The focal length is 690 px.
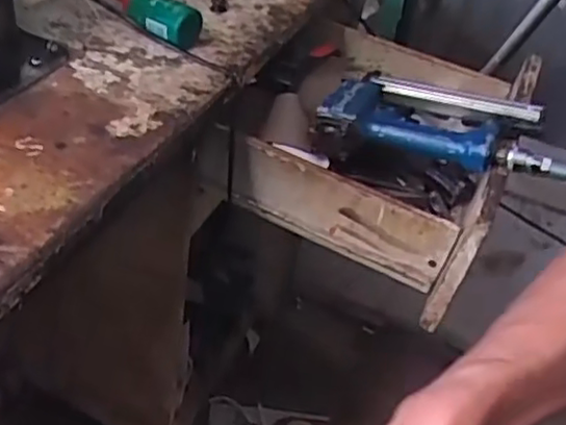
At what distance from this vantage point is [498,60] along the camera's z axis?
1610mm

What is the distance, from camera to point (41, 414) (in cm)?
109.3

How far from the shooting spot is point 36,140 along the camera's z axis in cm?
54.4

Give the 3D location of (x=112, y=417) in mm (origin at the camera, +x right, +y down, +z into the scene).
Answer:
(-268, 321, 1083)

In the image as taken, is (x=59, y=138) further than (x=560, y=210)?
No

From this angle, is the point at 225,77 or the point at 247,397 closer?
the point at 225,77

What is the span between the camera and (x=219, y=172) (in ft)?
2.437

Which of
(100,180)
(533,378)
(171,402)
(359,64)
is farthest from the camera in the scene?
(171,402)

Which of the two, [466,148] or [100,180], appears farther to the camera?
[466,148]

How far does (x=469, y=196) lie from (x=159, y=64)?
35.7 centimetres

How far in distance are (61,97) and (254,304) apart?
0.799 metres

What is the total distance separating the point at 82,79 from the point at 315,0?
341mm

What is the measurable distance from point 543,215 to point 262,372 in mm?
558

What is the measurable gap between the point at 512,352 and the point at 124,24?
512 millimetres

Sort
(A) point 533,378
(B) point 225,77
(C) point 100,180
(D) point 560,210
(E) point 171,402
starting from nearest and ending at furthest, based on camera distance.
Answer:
(A) point 533,378 → (C) point 100,180 → (B) point 225,77 → (E) point 171,402 → (D) point 560,210

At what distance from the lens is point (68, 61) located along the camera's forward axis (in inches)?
25.22

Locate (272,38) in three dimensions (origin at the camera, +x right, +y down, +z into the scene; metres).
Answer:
(-0.012, -0.189, 0.743)

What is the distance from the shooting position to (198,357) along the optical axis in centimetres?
108.7

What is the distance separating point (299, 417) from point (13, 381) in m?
0.485

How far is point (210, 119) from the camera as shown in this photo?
0.700m

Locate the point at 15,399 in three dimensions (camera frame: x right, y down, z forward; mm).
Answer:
(-428, 299, 1081)

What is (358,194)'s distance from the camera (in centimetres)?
68.8

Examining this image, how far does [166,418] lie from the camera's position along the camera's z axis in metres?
1.048
